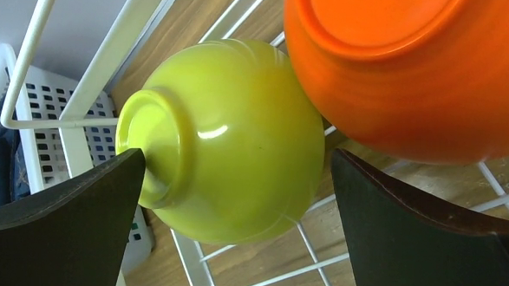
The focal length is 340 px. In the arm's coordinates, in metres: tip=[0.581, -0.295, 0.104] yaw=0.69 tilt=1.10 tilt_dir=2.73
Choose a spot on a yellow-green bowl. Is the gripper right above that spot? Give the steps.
Yellow-green bowl: pixel (225, 125)
Where the gripper would land: (236, 156)
Gap right in the picture ≈ 0.008 m (measured parallel to the ground, though from here the point appears left of the landing spot)
Gap up in the picture ≈ 0.014 m
Picture right, in the arm's axes = (cos(yaw), sin(yaw)) = (cos(0.69), sin(0.69)) = (0.771, 0.637)
Picture up, in the arm's axes = (-sin(yaw), cos(yaw)) = (-0.637, 0.771)
Move = gap right * picture right + gap up * picture up = 0.008 * (0.771, 0.637) + 0.014 * (-0.637, 0.771) = (-0.003, 0.016) m
Goal = tip + move = (0.581, -0.295) + (-0.003, 0.016) = (0.578, -0.279) m
Distance to move = sqrt((-0.003)^2 + 0.016^2) = 0.016 m
Lined up (within 0.02 m)? 0.016 < 0.02, so yes
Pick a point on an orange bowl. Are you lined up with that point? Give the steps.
Orange bowl: pixel (406, 12)
Where the gripper would land: (236, 156)
Gap right in the picture ≈ 0.079 m
Gap up in the picture ≈ 0.040 m
Picture right, in the arm's axes = (cos(yaw), sin(yaw)) = (cos(0.69), sin(0.69)) = (0.771, 0.637)
Picture up, in the arm's axes = (-sin(yaw), cos(yaw)) = (-0.637, 0.771)
Move = gap right * picture right + gap up * picture up = 0.079 * (0.771, 0.637) + 0.040 * (-0.637, 0.771) = (0.035, 0.081) m
Goal = tip + move = (0.581, -0.295) + (0.035, 0.081) = (0.616, -0.214) m
Distance to move = sqrt(0.035^2 + 0.081^2) = 0.088 m
Lined up (within 0.02 m)? 0.088 >= 0.02, so no
